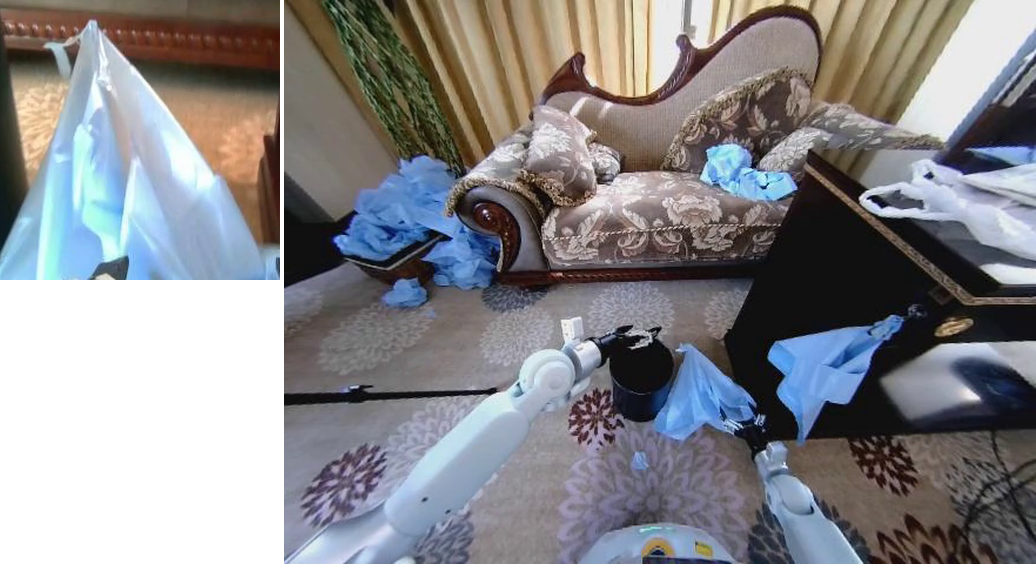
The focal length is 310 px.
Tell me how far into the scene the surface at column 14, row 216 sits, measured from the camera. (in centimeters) approximately 37.2 centimetres
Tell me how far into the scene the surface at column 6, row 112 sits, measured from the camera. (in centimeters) approximately 35.5 centimetres
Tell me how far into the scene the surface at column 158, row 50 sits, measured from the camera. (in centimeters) approximately 83.0 centimetres
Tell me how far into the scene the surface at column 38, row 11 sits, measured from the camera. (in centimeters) approximately 89.9 centimetres
